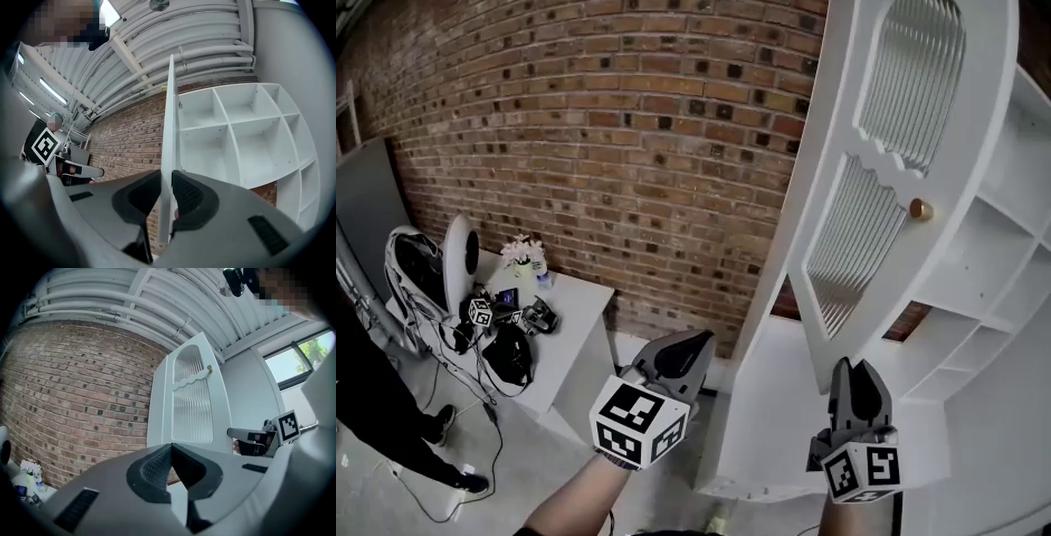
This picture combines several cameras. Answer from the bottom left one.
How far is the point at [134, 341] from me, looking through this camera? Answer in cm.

79.8 centimeters

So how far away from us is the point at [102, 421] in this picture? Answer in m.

0.464 meters

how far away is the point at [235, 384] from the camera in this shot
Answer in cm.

116.4 centimeters

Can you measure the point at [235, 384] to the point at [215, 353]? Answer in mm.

664 millimeters

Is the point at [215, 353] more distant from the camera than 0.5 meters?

Yes

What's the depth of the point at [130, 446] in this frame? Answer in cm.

52.4 centimeters

